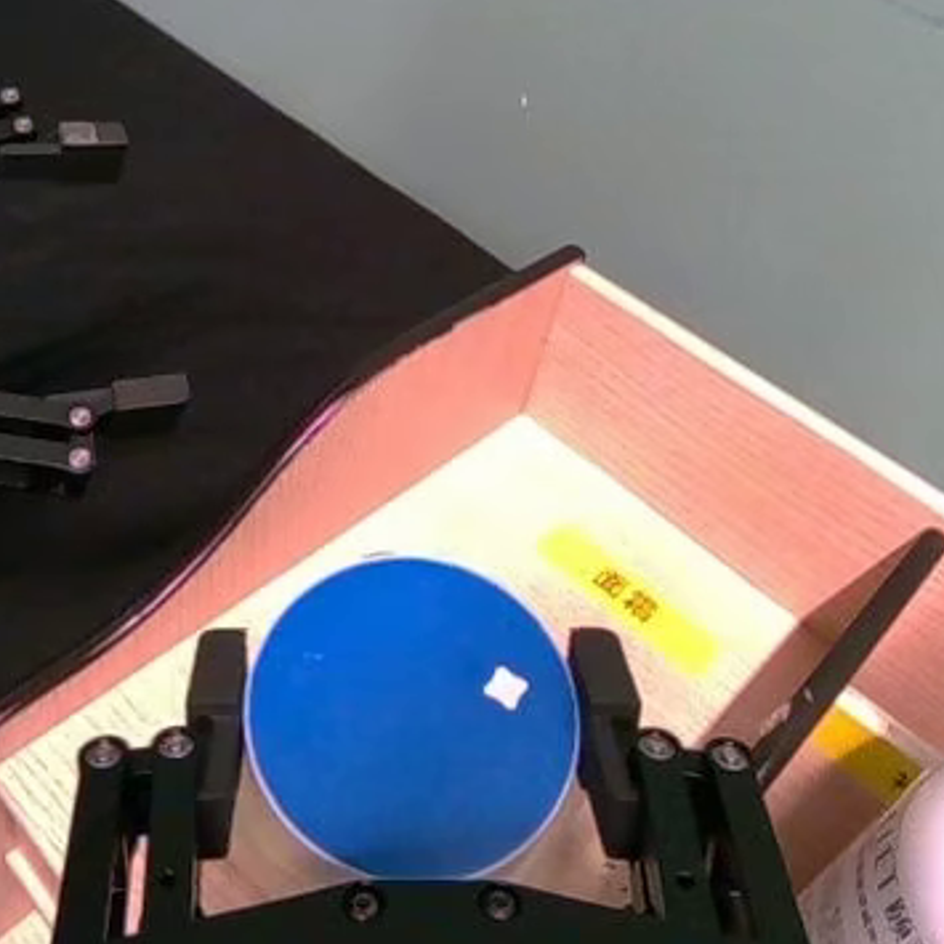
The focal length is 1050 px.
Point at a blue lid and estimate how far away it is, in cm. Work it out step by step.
Location: (413, 711)
Endpoints: (248, 717), (575, 717)
Size in pixels = 575 - 248 = 327 px
Physical size ≈ 4.6 cm
Depth = focal length * physical size / size in pixels = 1050 * 4.6 / 327 = 14.8 cm
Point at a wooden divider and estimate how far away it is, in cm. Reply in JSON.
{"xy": [860, 623], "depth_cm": 20.4}
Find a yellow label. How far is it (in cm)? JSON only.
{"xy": [615, 586], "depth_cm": 26.3}
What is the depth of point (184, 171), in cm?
53.6
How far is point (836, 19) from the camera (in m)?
0.360
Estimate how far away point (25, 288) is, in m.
0.449
